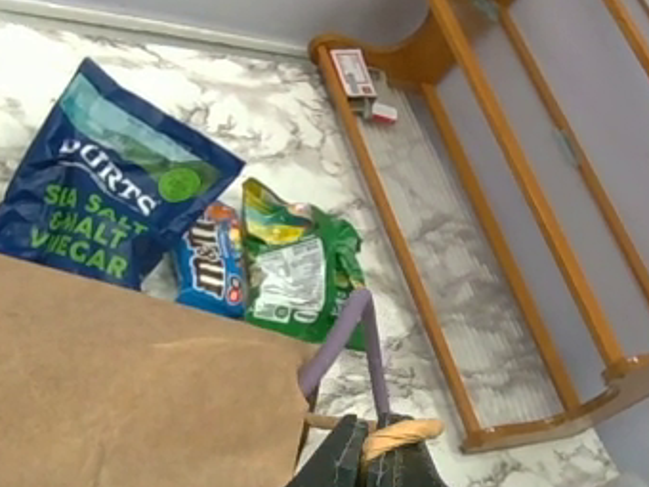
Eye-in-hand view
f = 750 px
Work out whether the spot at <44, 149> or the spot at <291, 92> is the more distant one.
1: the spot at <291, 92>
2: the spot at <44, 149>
1
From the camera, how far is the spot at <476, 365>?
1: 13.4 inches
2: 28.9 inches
2
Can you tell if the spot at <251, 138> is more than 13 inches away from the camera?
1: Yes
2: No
1
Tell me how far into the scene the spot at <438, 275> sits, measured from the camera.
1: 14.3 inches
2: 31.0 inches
2
